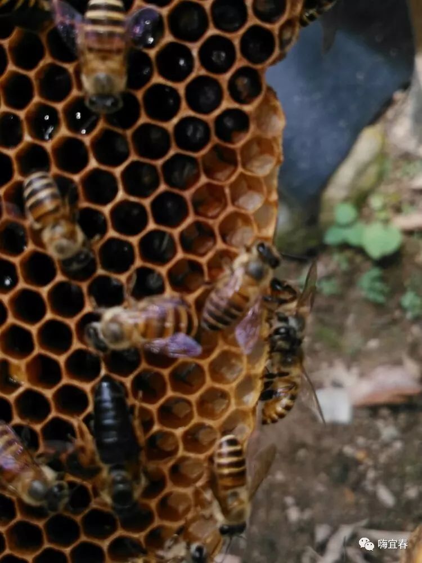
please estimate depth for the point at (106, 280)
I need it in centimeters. Approximately 11.8 cm.
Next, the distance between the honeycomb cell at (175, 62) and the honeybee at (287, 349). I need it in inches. ~1.4 in
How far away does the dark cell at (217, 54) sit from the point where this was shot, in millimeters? Looks like 118 mm.
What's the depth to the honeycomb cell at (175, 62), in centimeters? Depth: 11.8 cm.
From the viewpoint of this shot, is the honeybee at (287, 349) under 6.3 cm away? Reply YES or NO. NO
